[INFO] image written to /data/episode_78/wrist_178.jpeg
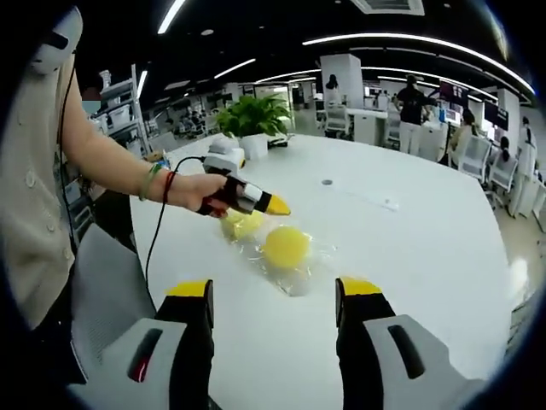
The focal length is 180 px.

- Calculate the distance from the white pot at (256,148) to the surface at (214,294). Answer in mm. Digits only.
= 714
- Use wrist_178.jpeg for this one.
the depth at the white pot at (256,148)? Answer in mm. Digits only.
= 855
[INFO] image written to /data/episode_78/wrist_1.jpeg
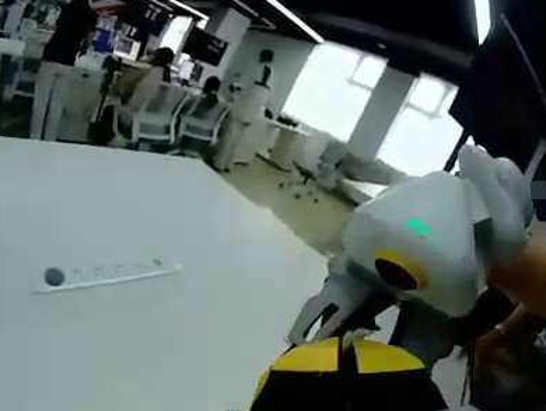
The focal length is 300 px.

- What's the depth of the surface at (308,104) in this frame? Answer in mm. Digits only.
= 5402
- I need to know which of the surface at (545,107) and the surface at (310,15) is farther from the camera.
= surface at (310,15)
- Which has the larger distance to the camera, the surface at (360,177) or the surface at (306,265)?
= surface at (360,177)
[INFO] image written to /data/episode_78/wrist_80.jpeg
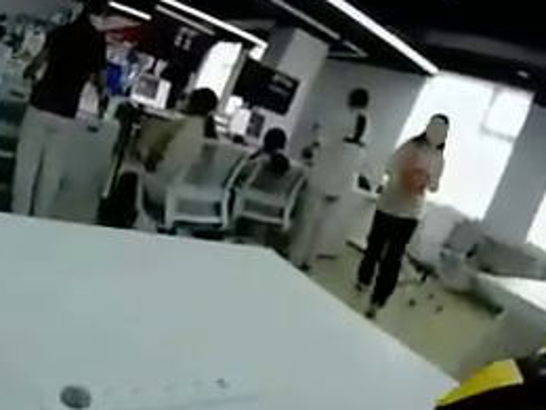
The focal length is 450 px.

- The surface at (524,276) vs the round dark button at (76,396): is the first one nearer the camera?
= nope
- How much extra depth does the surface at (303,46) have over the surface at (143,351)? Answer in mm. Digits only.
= 5952
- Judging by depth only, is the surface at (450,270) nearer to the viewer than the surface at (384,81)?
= yep
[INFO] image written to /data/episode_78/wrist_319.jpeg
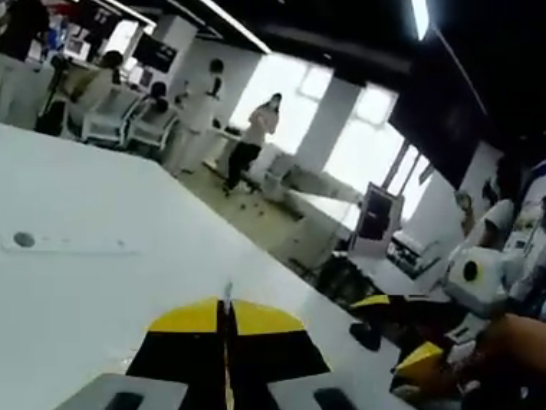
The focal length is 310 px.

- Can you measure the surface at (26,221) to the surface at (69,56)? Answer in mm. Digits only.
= 3068
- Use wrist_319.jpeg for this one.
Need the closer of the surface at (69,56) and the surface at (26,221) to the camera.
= surface at (26,221)
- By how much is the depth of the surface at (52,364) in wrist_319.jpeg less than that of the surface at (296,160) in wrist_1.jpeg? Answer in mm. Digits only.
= 4558
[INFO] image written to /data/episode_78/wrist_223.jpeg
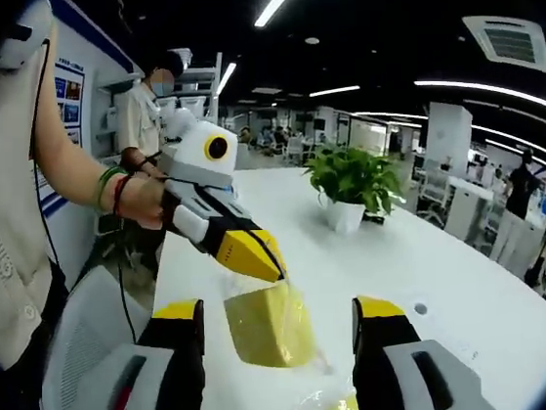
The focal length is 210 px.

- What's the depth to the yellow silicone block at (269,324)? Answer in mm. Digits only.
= 136
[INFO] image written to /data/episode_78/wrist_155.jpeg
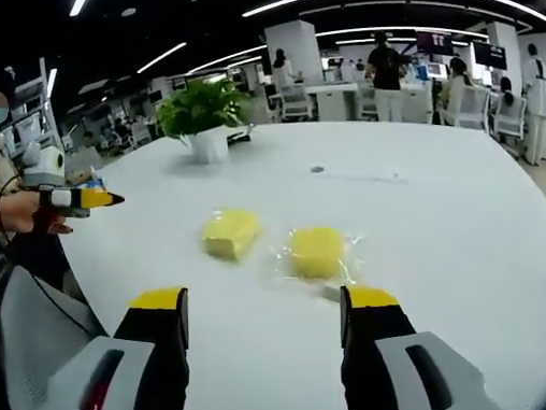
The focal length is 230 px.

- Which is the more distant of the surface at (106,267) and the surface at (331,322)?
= surface at (106,267)
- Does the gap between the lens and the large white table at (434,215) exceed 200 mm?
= yep
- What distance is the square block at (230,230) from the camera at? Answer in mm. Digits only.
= 378
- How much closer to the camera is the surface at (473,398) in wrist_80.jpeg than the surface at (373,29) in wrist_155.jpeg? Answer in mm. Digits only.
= 3971
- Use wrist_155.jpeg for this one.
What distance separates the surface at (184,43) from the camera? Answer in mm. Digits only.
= 4158
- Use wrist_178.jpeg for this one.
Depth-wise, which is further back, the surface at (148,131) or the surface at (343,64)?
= surface at (148,131)
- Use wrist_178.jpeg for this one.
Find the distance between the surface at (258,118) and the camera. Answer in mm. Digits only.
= 757
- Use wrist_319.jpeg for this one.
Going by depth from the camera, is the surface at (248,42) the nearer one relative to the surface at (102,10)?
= nope
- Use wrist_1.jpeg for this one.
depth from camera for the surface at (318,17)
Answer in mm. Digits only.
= 4435
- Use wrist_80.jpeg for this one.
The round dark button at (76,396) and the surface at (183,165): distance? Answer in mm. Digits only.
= 2220
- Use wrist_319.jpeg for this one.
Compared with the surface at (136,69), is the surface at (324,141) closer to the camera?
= nope
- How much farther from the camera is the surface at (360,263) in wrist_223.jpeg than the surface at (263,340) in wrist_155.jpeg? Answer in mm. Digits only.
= 338
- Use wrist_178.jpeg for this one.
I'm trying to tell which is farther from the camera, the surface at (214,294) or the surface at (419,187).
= surface at (419,187)
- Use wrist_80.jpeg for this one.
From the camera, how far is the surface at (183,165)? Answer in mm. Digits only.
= 2615
